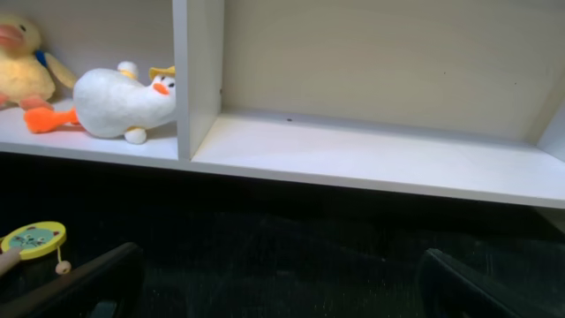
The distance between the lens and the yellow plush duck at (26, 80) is 34.8 cm.
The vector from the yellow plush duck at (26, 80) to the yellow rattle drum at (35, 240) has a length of 20.0 cm.
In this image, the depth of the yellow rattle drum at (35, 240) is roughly 28.1 cm.
